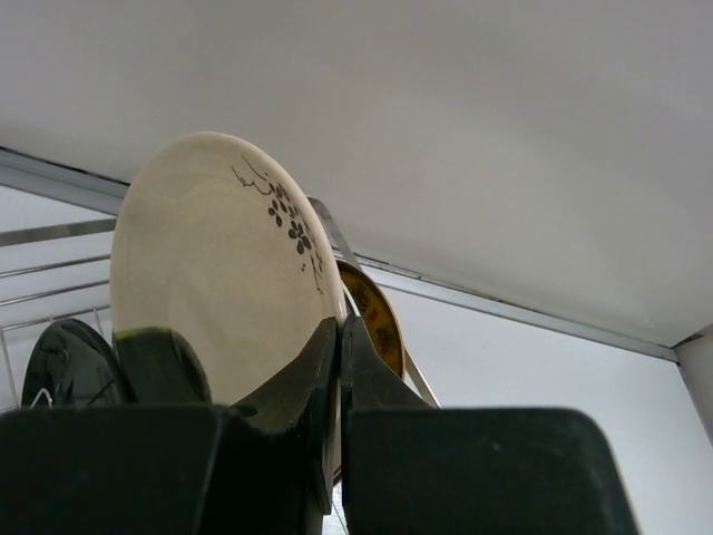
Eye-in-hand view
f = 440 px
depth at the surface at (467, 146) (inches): 16.7
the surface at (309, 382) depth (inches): 3.5
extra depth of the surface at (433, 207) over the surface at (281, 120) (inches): 3.2
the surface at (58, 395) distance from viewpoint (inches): 9.9
